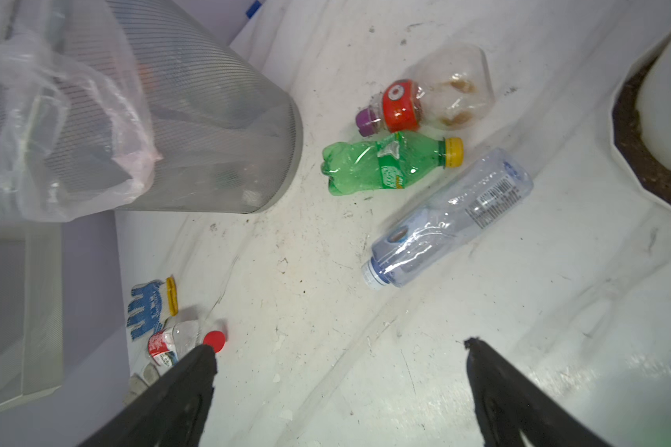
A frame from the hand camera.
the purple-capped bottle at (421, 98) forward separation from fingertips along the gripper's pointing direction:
25 cm
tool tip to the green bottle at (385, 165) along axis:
24 cm
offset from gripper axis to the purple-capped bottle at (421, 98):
right: 10 cm, then up: 5 cm
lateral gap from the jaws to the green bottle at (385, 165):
right: 6 cm
